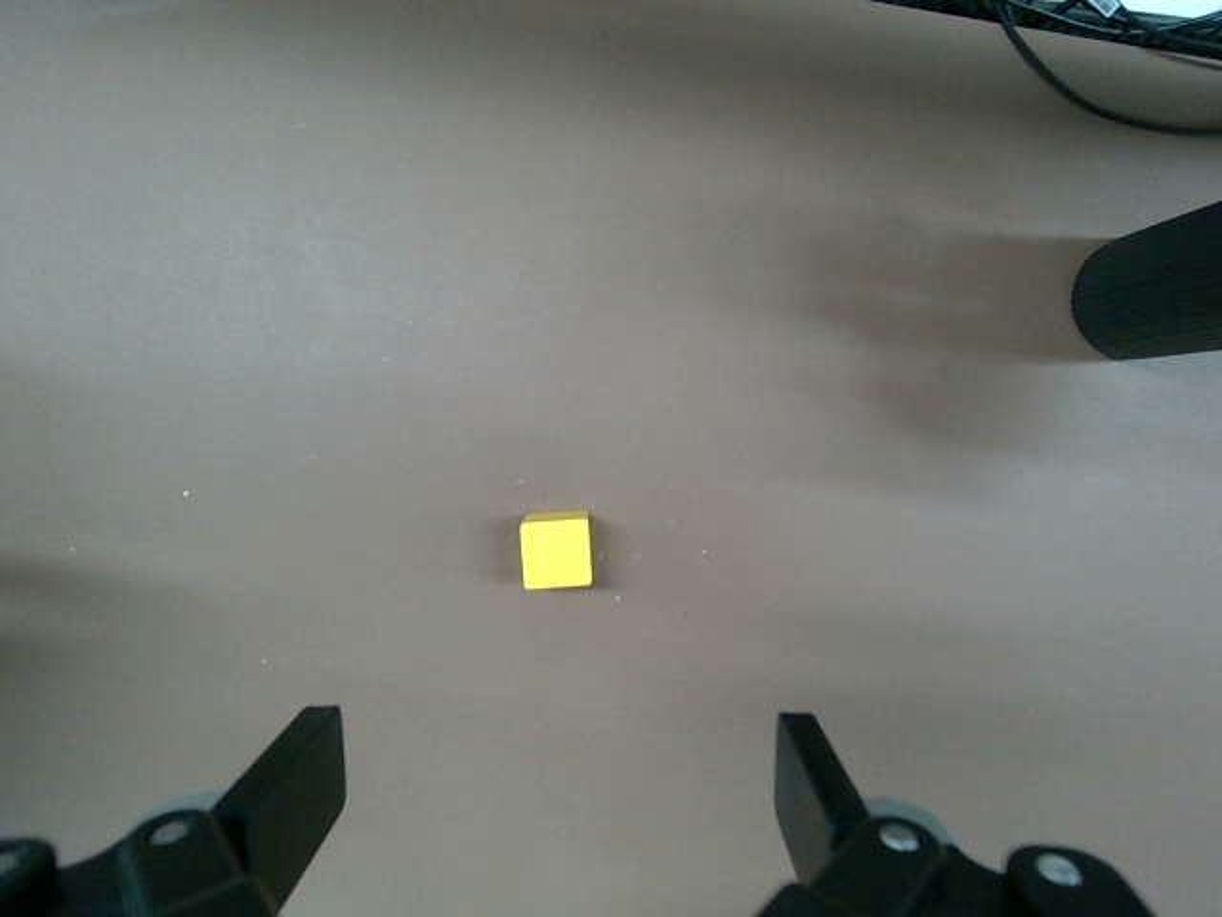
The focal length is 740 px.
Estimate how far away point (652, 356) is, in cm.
57.5
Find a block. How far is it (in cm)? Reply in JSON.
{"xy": [556, 553], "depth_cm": 53.7}
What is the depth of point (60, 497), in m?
0.579
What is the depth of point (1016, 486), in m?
0.584
